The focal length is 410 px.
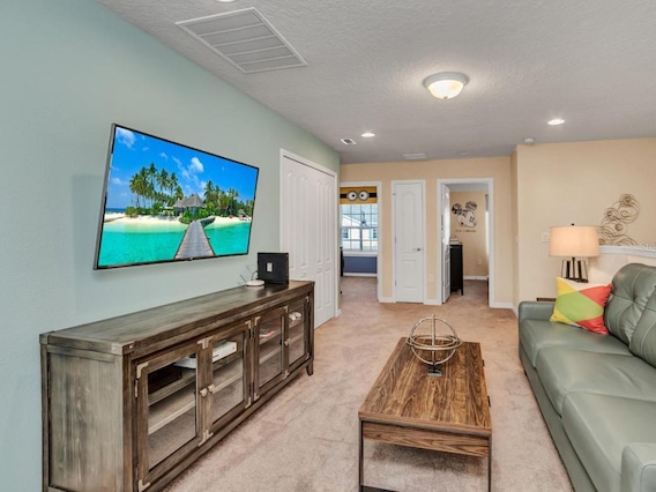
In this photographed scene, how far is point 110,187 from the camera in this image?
192cm

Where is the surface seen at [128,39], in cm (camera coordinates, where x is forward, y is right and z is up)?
(224, -110, 114)

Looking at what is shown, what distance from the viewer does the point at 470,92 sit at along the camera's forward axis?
3.40m

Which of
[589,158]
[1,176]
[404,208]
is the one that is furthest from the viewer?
[404,208]

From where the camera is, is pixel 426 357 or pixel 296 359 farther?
pixel 296 359

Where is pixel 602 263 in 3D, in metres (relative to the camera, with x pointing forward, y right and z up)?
(4.37, 2.93, -0.19)

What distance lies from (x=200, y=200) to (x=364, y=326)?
316 centimetres

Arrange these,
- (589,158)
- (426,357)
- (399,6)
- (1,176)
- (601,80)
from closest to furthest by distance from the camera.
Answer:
(1,176) → (399,6) → (426,357) → (601,80) → (589,158)

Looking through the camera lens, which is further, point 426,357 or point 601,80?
point 601,80

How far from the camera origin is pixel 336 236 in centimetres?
572

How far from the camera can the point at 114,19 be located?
2.15 m

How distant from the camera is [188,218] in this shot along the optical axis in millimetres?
2528

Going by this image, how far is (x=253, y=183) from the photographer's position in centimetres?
325

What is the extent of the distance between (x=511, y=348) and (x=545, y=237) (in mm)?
1995

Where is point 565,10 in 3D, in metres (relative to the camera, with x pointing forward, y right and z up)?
(2.14, 1.24, 1.23)

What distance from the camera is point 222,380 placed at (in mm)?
2276

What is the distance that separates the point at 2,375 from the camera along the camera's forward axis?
1.62 m

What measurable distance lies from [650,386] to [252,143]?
309 cm

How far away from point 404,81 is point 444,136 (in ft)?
6.59

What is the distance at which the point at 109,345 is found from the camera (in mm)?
1608

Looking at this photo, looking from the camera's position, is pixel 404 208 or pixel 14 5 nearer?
pixel 14 5

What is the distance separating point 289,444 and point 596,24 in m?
2.93

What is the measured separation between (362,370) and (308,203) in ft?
6.72
